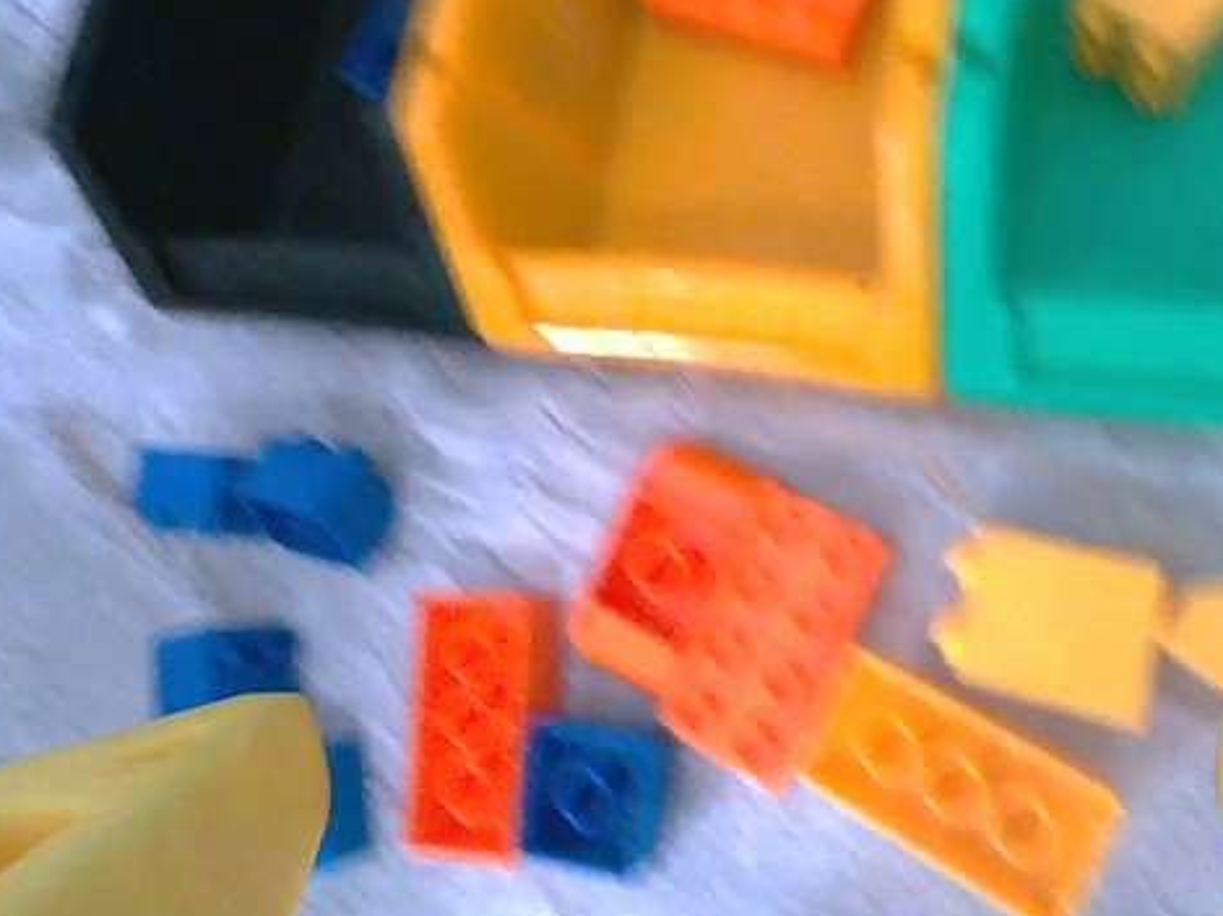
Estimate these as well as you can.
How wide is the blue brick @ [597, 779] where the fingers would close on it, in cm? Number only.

3.4

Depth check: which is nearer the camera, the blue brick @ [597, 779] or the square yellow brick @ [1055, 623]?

square yellow brick

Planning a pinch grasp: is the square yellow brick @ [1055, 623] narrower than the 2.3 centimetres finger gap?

no

